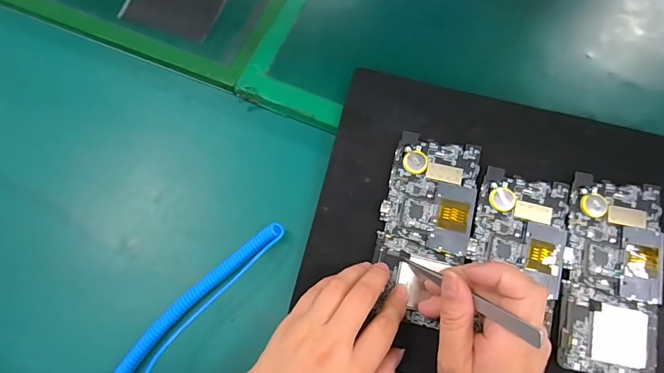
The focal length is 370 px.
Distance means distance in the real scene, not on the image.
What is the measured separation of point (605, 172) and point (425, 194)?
0.501ft

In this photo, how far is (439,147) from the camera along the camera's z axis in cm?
32.7

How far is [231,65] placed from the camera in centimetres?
36.9

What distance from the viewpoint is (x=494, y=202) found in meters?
0.316

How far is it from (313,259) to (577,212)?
0.732 ft

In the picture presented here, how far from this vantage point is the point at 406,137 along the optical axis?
1.087ft

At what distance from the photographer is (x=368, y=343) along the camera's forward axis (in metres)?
0.258

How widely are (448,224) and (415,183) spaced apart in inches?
1.71

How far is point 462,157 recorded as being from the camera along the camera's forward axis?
1.067ft

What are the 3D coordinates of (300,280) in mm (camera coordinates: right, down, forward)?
(-26, 79, 313)

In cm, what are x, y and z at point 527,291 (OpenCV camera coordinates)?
(11.0, 5.9, 21.0)

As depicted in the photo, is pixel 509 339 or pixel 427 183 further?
pixel 427 183

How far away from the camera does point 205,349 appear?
0.304 metres

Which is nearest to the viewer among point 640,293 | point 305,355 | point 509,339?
point 509,339

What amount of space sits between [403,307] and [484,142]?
0.160m

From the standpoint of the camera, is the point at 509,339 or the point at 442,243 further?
the point at 442,243

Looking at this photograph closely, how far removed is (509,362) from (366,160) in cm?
18.5

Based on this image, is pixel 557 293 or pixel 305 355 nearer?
pixel 305 355

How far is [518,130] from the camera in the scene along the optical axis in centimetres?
33.3

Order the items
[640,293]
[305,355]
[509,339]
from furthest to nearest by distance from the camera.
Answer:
1. [640,293]
2. [305,355]
3. [509,339]

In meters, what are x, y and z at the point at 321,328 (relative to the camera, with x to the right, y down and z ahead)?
(-0.007, 0.098, 0.257)

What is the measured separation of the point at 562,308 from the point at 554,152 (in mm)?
131

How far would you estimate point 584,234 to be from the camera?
1.010 feet
